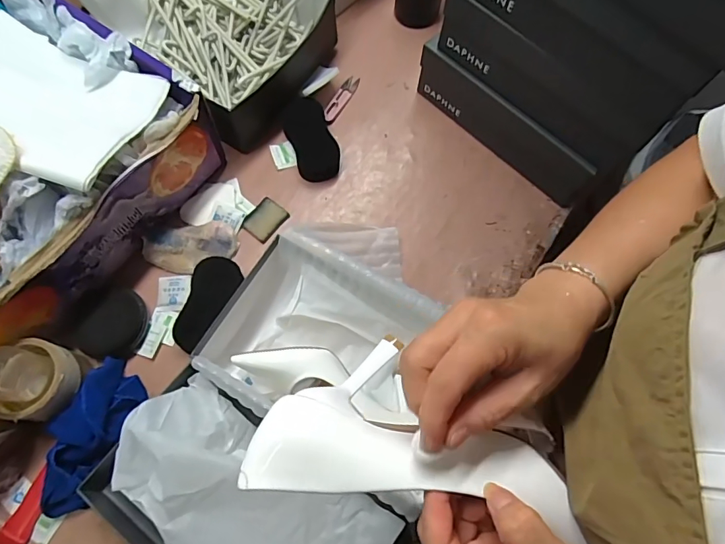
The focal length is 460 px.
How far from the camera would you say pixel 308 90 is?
0.687 metres

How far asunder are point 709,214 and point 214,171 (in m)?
0.595

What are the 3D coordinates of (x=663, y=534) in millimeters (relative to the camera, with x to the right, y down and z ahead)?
(136, 119, 213)

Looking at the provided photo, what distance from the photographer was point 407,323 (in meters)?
0.542

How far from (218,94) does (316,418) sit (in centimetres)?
56.9

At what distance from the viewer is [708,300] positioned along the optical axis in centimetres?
22.5

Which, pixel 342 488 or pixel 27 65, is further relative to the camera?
pixel 27 65

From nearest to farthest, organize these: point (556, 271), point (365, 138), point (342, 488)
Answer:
1. point (342, 488)
2. point (556, 271)
3. point (365, 138)

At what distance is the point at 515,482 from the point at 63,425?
0.488 m

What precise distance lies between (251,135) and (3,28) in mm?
314

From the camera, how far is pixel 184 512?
444 mm

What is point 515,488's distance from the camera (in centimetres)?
27.5

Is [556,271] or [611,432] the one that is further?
[556,271]

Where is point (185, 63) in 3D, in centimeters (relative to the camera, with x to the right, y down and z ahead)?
(-26.5, -31.2, 67.2)

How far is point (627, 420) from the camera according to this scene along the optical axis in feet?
0.818

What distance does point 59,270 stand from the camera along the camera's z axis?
0.510m

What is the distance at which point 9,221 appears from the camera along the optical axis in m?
0.482

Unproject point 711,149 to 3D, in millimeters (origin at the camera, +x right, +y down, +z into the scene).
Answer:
(232, -82, 315)

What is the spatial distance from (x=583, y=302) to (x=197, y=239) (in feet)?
1.632

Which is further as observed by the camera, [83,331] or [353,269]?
[83,331]

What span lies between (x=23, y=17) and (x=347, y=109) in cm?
44.3

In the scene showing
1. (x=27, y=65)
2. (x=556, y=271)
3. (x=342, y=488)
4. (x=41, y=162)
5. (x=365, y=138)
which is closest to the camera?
(x=342, y=488)

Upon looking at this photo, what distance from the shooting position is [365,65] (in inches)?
29.81
